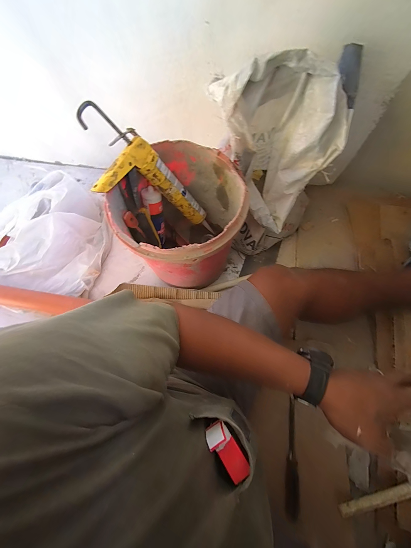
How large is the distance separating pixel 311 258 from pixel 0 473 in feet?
2.46

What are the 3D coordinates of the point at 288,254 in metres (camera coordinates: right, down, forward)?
(0.268, -0.064, 0.722)

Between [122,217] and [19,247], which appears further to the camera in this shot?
[19,247]

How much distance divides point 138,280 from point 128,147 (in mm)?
386

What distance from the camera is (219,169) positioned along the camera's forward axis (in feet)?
1.71

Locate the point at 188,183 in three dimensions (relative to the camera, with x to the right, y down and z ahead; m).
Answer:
(-0.046, -0.247, 0.611)

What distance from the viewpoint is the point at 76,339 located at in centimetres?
16.7

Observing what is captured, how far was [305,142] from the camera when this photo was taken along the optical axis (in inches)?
18.59

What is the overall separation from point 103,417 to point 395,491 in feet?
2.13

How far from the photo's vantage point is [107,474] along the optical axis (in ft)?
0.43

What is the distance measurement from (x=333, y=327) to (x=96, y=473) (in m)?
0.58

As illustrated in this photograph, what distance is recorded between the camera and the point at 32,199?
2.131 ft

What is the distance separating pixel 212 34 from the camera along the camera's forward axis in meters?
0.46

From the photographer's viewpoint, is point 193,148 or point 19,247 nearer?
point 193,148

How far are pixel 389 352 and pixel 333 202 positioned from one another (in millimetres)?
478

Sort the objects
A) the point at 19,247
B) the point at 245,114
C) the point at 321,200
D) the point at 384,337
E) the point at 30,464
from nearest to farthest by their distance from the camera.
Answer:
the point at 30,464 → the point at 245,114 → the point at 384,337 → the point at 19,247 → the point at 321,200

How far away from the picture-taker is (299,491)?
1.607 feet

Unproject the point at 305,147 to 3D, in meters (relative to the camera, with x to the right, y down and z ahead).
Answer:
(0.214, -0.270, 0.477)

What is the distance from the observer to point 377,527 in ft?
1.52

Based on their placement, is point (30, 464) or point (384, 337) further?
point (384, 337)

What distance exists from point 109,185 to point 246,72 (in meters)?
0.31

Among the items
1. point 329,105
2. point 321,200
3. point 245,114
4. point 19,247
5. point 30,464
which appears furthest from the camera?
point 321,200

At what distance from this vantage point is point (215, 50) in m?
0.48
